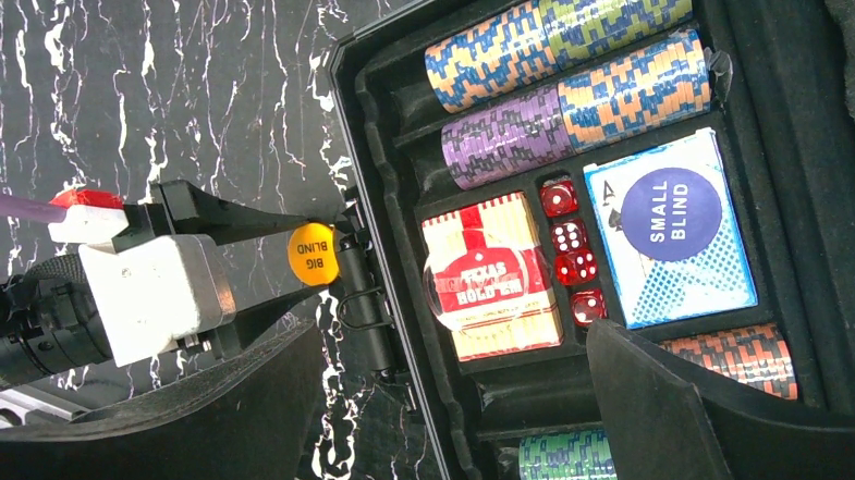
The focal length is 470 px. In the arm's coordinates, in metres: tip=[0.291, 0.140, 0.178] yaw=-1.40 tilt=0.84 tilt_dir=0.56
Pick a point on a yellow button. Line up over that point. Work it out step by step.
Yellow button: at (313, 253)
Spot straight below the gripper: (535, 272)
Offset right in the picture: about -0.178 m
Offset up in the picture: about 0.004 m
Picture right, in the arm's axes = (cos(yaw), sin(yaw)) = (cos(-1.40), sin(-1.40)) = (0.170, -0.985)
Picture up, in the arm's axes = (-sin(yaw), cos(yaw)) = (0.985, 0.170)
Move = offset right * picture right + offset up * picture up = -0.178 * (0.170, -0.985) + 0.004 * (0.985, 0.170) = (-0.026, 0.176) m
Goal = tip + move = (0.291, 0.140) + (-0.026, 0.176) = (0.265, 0.316) m
Length of the move = sqrt((-0.026)^2 + 0.176^2) = 0.178 m
Lined up before the move (within 0.02 m)? 0.178 >= 0.02, so no
